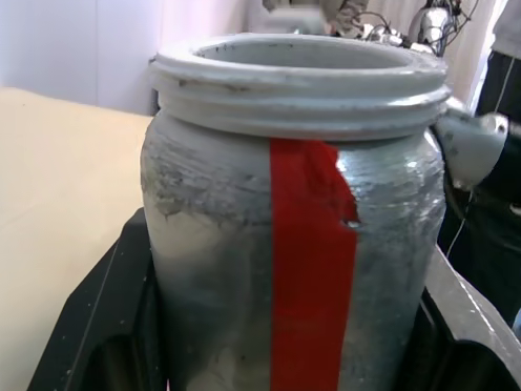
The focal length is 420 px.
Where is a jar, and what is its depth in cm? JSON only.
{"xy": [241, 95], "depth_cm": 5.3}
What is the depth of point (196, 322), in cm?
6.2
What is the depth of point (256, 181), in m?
0.055
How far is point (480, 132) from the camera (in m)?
0.283
